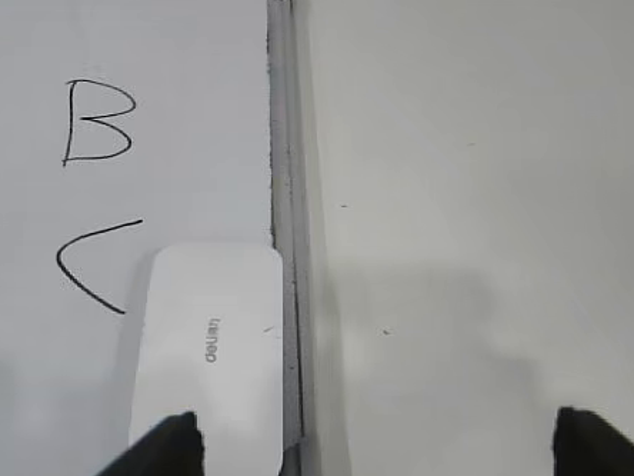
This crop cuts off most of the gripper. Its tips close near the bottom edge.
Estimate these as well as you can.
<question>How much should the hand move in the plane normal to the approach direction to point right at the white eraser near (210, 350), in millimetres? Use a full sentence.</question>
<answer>In the end effector's frame, pointing the fingers straight at the white eraser near (210, 350) calls for a shift of 70 mm to the left and 71 mm down.</answer>
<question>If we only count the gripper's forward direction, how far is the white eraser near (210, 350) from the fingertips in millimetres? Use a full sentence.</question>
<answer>Moving straight along its axis, the tool tip reaches the level of the white eraser near (210, 350) after 175 mm.</answer>
